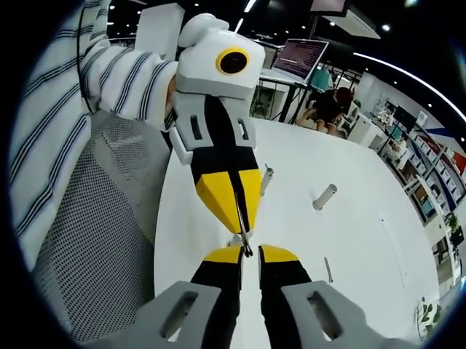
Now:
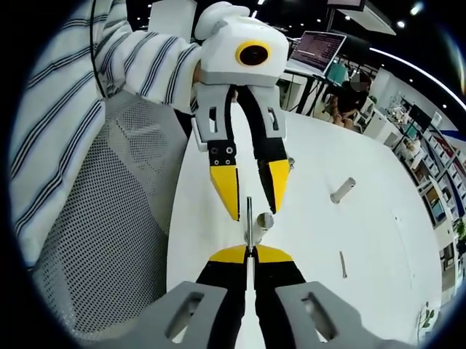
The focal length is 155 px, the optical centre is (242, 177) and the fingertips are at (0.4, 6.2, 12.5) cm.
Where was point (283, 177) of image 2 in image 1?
[256, 187]
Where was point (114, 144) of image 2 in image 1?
[100, 157]
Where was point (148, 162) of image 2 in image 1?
[133, 173]
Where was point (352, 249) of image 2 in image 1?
[337, 253]
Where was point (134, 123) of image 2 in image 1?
[119, 135]
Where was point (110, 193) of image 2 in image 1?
[97, 204]
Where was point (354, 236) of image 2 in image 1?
[338, 241]
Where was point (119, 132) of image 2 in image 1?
[104, 145]
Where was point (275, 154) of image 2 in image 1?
[246, 163]
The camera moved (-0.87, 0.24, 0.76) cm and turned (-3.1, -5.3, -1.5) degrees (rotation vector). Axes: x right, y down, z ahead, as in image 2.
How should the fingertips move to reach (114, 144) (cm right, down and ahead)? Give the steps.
Match in image 1: (100, 157)
Lens distortion: too large to triangulate
Depth by eye: about 14.6 cm
Right of the camera: about -16.7 cm
Down from the camera: about -4.4 cm
From the fingertips = (right, down, depth) - fingertips = (-16.7, -4.4, 14.6) - (0.4, 6.2, 12.5) = (-17.1, -10.6, 2.1) cm
If I closed now, would that point be between the fingertips? no
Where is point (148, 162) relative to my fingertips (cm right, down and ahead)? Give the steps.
Match in image 1: (133, 173)
Lens distortion: too large to triangulate
Depth by eye: about 21.3 cm
Right of the camera: about -15.1 cm
Down from the camera: about -2.5 cm
From the fingertips = (right, down, depth) - fingertips = (-15.1, -2.5, 21.3) - (0.4, 6.2, 12.5) = (-15.5, -8.7, 8.8) cm
If I closed now, would that point be between the fingertips? no
